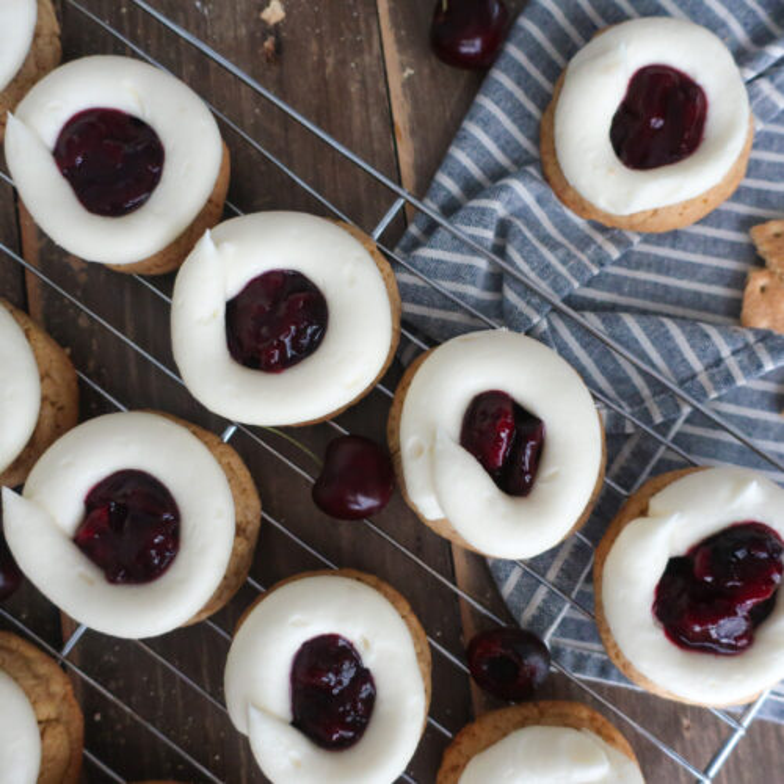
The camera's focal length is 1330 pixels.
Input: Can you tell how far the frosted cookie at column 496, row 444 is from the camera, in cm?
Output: 35.2 cm
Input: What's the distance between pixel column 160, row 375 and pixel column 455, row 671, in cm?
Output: 12.4 cm
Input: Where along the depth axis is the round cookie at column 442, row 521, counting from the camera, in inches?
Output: 14.6 in
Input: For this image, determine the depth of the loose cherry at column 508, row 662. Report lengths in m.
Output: 0.372 m
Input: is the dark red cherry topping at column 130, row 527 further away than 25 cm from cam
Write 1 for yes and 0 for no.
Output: 1
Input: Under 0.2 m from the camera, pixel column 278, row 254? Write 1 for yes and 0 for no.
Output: 0
